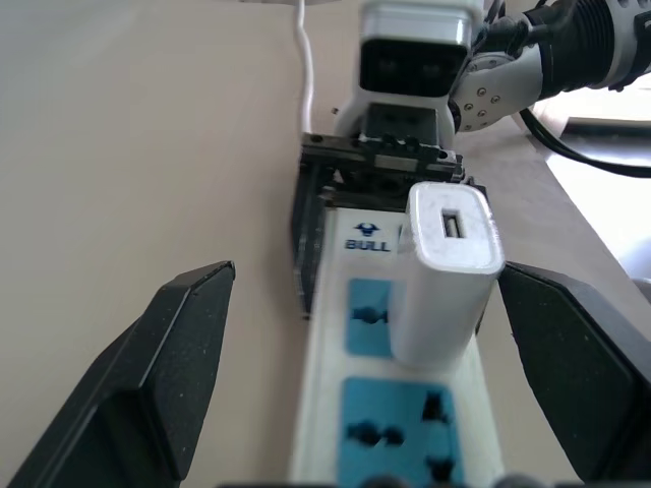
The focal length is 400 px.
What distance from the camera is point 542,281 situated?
0.083 meters

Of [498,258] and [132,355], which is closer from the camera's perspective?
[132,355]

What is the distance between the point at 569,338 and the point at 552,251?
0.572 ft

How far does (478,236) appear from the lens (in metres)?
0.105

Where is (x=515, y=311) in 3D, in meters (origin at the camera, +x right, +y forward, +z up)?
(0.045, 0.095, -0.016)

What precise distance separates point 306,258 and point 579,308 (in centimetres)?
10.6

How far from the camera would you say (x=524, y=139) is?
313mm

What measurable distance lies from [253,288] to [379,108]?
0.105 m

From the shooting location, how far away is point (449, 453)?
10.7cm

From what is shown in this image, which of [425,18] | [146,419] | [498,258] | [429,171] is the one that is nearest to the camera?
[146,419]

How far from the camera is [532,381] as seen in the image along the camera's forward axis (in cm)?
8.6

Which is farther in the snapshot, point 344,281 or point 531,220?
point 531,220

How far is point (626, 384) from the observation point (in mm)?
60

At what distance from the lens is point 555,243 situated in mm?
230

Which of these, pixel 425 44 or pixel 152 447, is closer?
pixel 152 447

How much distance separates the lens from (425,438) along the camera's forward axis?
110mm

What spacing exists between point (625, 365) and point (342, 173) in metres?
0.145

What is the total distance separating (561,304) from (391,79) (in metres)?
0.129

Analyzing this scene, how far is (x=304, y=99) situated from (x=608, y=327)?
0.317m

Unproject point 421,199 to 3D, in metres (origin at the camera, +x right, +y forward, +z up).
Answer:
(0.028, 0.116, 0.013)

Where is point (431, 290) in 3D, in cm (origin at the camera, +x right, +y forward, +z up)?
(2.7, 10.2, -1.1)

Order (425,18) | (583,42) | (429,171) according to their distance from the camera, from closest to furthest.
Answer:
(425,18)
(429,171)
(583,42)

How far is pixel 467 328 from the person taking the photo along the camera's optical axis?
112mm
